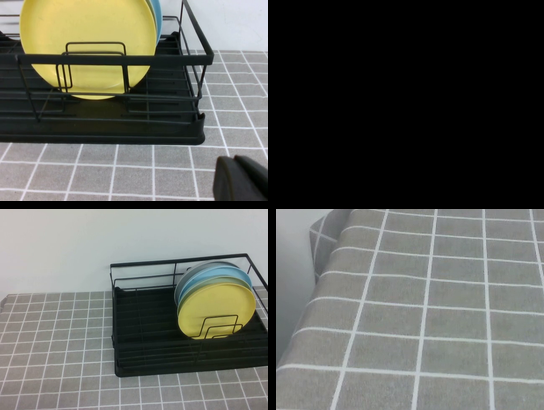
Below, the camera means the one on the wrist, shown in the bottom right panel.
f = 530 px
What's the range from the camera to point column 468, row 342 (cm)? Leave out the unit. Answer: 38.7
Tell me the distance from the viewpoint to point column 429, row 249. In cm, please. Leave out the unit. Answer: 49.8
Estimate the camera's range to point column 432, row 277. In cm, please. Leave out the unit. Answer: 46.0
Where along the depth axis is point column 540, row 304, counting from the camera (cm)? Leave out the unit. Answer: 43.0
Which is closer to where the photo was taken from, point column 352, row 300 or point column 385, row 380? Answer: point column 385, row 380
What's the z-distance of point column 278, row 257 from the camera (cm)? Leave out the unit. Answer: 65.4
So how far is point column 278, row 257 from point column 540, row 304 (cm)? Leave out the unit. Answer: 35.0
Please determine how far apart point column 385, row 380 and point column 468, row 342 are. In cm, please. Leave out the unit. Answer: 7.2
